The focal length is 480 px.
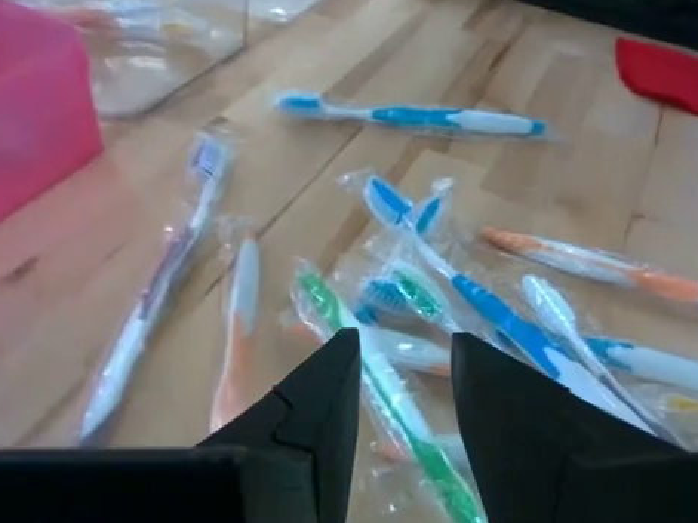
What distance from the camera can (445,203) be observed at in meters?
0.28

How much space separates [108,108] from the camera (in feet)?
1.03

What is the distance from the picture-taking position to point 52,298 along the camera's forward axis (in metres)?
0.22

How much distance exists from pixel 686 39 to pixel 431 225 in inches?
14.52

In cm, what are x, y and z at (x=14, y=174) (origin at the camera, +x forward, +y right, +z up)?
(24.3, -16.7, 4.4)

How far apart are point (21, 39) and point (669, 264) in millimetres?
379

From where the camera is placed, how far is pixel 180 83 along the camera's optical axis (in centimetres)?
33.8

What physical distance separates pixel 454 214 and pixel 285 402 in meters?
0.22

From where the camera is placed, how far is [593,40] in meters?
0.43

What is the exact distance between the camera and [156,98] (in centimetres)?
32.4

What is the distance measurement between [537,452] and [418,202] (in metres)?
0.22

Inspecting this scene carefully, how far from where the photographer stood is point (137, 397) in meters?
0.19

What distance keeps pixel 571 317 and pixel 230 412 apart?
0.15m

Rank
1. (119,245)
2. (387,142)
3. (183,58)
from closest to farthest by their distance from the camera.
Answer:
(119,245) < (387,142) < (183,58)

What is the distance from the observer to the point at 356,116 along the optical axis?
1.061 feet

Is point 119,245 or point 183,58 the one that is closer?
point 119,245

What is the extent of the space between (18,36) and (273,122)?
14.6 centimetres

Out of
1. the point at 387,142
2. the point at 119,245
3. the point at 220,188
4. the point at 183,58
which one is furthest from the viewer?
the point at 183,58

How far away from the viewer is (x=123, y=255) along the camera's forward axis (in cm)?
23.9

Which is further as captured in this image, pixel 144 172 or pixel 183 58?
pixel 183 58

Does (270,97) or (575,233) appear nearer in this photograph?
(575,233)

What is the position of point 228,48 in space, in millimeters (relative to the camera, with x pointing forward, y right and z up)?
(374, -93, 165)

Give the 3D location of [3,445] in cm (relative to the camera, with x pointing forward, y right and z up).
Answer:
(17.7, -12.7, -6.8)
